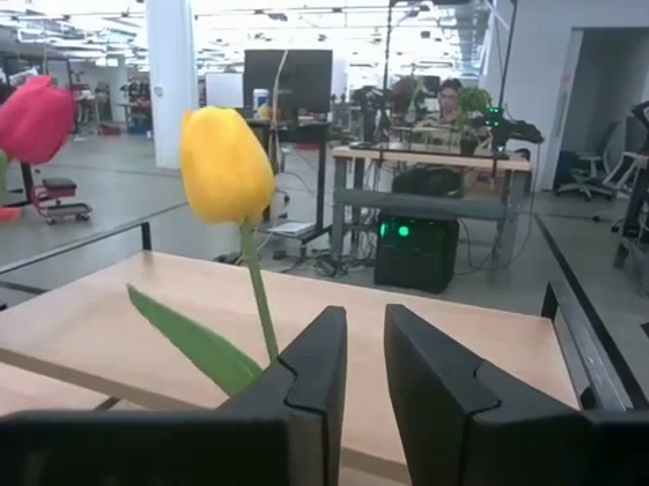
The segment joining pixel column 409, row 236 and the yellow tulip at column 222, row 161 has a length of 2.59m.
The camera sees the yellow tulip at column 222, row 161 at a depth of 0.18m.
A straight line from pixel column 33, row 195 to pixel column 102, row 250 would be 1.15m long.
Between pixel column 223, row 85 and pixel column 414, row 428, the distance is 5.36m.
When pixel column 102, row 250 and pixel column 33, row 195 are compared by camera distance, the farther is pixel column 33, row 195.
